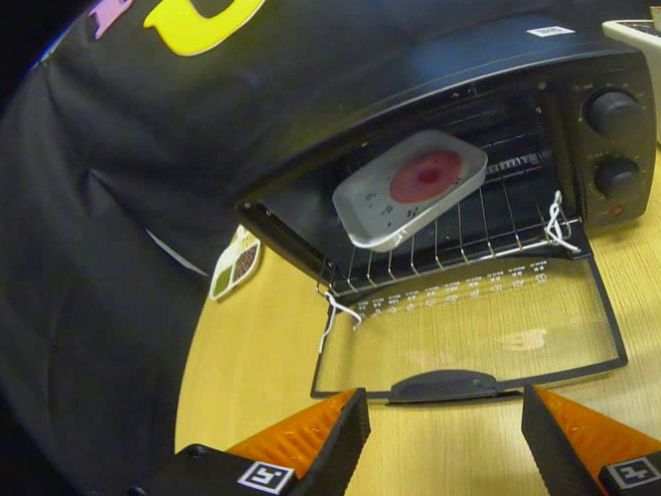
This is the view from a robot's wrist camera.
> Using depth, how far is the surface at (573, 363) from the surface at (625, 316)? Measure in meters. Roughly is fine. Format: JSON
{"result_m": 0.06}
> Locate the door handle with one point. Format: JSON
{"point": [443, 387]}
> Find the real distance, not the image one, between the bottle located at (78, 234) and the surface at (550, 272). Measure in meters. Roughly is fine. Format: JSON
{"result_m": null}
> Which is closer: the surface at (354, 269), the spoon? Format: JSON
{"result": null}
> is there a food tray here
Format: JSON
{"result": true}
